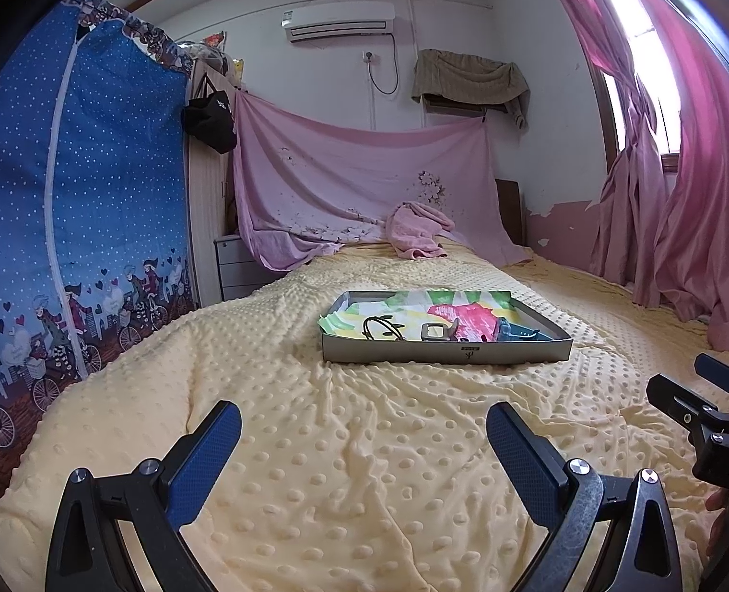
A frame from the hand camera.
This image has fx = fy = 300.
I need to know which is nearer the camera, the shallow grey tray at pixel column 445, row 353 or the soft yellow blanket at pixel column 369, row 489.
Should be the soft yellow blanket.

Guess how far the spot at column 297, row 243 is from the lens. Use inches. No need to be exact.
58in from the camera.

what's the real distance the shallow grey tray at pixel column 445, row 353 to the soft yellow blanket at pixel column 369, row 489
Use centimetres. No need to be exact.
It's about 20cm.

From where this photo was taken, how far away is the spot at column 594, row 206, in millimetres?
The depth is 1070mm.

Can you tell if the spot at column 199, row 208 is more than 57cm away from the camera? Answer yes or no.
yes

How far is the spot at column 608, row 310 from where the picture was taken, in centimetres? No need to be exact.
Approximately 71cm.

